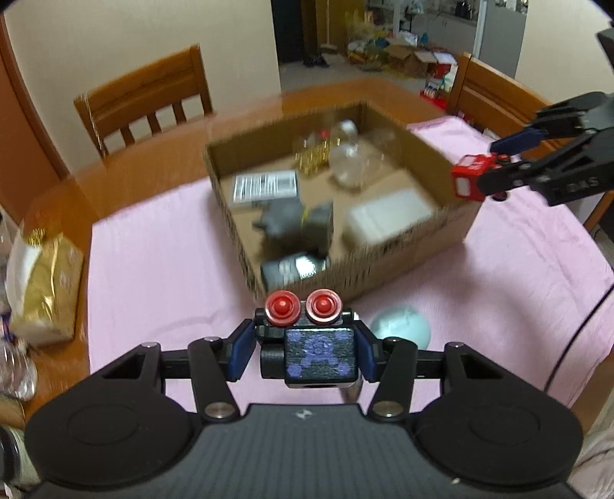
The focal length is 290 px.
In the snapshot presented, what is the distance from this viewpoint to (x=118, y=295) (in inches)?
11.62

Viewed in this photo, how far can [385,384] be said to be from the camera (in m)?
0.073

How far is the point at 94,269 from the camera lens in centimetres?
32.1

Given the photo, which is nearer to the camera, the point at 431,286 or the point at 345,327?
the point at 345,327

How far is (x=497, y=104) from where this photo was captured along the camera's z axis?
47.6 cm

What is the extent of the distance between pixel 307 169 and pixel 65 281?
1.194 ft

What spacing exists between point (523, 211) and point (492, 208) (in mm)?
60

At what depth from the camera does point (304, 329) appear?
0.132 m

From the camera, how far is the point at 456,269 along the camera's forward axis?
0.293 meters

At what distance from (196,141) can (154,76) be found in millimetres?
381

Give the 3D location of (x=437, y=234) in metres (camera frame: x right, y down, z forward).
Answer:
(0.131, -0.023, 0.258)

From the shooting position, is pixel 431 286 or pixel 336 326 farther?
pixel 431 286

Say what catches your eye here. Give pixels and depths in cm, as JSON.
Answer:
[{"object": "white flat box", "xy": [388, 217], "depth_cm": 26.6}, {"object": "black toy block", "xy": [319, 355], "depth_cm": 12.6}, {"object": "pink cloth", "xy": [161, 269], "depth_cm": 31.5}]

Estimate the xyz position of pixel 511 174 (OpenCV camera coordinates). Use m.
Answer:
(0.148, -0.060, 0.157)

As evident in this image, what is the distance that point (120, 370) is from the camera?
74 mm

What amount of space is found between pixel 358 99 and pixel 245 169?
0.346m

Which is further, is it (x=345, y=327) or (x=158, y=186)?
(x=158, y=186)

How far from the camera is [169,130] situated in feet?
1.743
